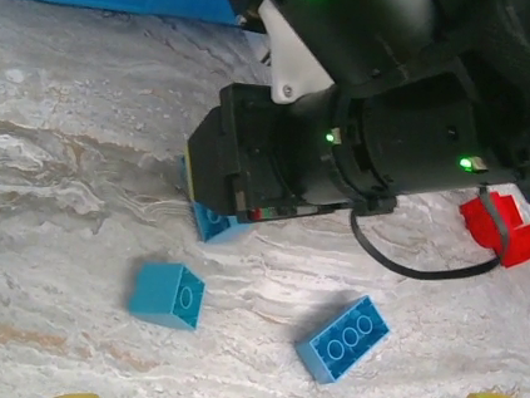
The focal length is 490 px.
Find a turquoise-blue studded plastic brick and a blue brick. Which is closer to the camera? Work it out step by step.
Turquoise-blue studded plastic brick: at (167, 296), depth ≈ 28.2 cm
Blue brick: at (335, 348), depth ≈ 33.5 cm
Comparison: 28.2 < 33.5
Closer: turquoise-blue studded plastic brick
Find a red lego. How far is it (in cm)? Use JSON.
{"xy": [529, 240], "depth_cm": 46.8}
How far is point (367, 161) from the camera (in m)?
0.212
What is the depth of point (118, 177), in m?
0.324
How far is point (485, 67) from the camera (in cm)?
16.2
